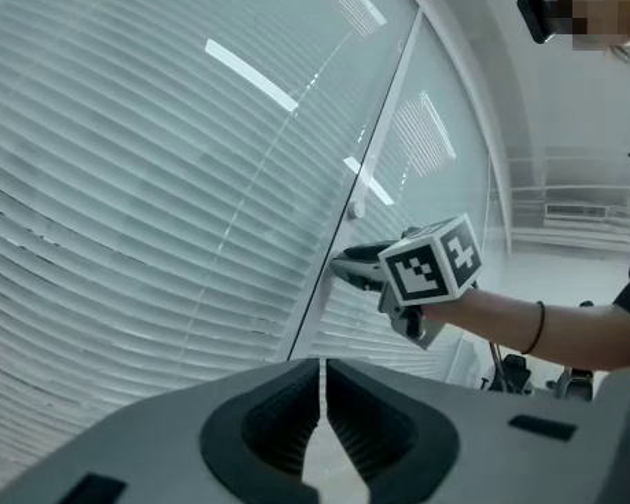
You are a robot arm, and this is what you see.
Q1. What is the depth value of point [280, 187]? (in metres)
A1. 0.322 metres

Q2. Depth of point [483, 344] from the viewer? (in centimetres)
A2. 180.1 centimetres

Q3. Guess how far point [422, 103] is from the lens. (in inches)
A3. 23.2 inches

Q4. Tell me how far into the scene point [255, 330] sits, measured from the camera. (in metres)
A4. 0.313 metres

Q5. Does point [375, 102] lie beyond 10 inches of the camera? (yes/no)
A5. yes

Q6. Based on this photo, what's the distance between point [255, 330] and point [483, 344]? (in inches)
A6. 103.8 inches

